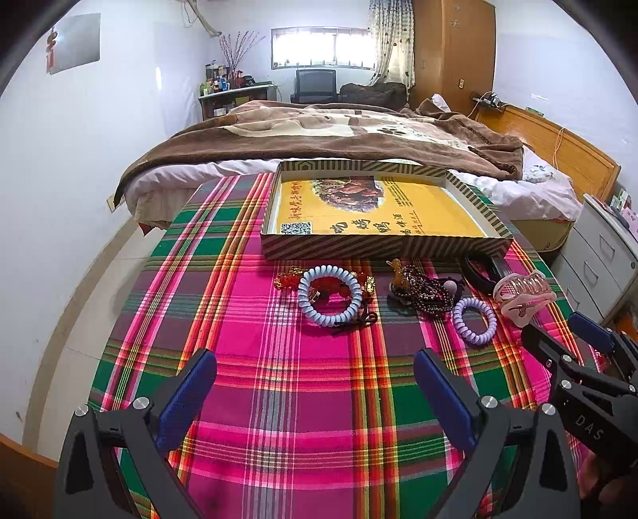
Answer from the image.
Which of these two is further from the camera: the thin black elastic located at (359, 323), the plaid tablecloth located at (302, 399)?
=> The thin black elastic sits farther back.
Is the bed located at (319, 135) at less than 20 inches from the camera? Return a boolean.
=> false
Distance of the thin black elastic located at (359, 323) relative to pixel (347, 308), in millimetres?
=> It comes to 20 millimetres.
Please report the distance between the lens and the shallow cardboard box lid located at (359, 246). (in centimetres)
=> 25.1 centimetres.
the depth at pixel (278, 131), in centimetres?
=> Looks like 82.5 centimetres.
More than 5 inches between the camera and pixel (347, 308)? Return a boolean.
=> true
